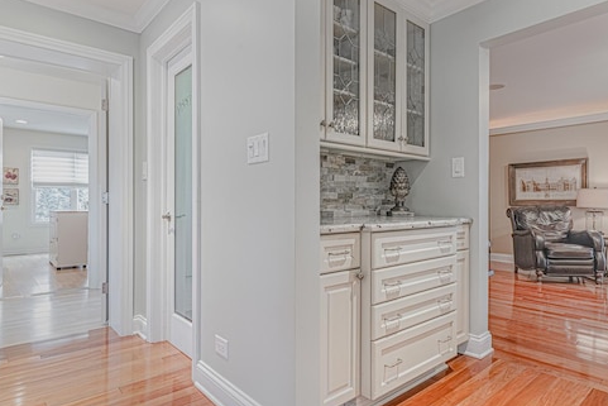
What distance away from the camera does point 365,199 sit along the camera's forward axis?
9.00 ft

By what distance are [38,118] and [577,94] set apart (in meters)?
8.15

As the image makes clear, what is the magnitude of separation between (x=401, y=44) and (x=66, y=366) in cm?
289

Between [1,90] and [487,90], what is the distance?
183 inches

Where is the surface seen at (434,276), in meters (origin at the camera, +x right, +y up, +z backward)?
(0.71, -0.40, -2.07)

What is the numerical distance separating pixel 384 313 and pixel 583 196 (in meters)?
5.08

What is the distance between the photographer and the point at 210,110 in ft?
6.90

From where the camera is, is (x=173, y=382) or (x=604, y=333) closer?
(x=173, y=382)

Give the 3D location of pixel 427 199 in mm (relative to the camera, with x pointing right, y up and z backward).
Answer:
(885, 23, -2763)

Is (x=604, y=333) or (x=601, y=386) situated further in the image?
(x=604, y=333)

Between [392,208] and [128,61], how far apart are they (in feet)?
7.25

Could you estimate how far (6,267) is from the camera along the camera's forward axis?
21.2ft

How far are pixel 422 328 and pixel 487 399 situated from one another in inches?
18.4

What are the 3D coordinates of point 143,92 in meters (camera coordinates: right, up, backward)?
(-1.17, 0.80, -3.00)

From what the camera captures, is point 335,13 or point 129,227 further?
point 129,227

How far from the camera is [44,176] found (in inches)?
333

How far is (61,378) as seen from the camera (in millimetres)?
2239

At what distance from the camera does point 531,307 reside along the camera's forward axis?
365 centimetres

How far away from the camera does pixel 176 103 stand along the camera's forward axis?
286cm

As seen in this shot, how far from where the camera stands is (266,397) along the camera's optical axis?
159 centimetres

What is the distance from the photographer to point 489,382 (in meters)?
2.08

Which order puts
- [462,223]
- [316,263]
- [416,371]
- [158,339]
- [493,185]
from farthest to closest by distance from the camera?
[493,185], [158,339], [462,223], [416,371], [316,263]

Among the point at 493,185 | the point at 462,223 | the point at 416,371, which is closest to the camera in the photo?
the point at 416,371
